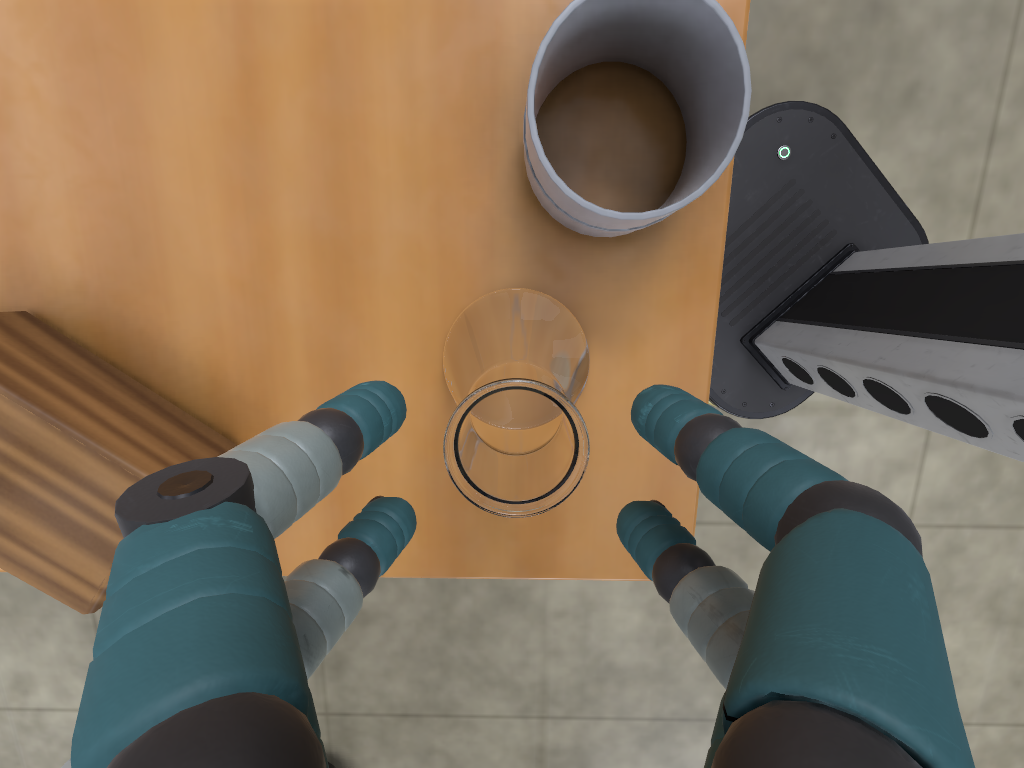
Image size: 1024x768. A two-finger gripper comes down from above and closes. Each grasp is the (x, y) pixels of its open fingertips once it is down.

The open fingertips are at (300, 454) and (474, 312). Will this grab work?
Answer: No

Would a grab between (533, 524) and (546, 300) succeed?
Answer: Yes

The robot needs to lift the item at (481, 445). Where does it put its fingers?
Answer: [[422, 417], [609, 417]]

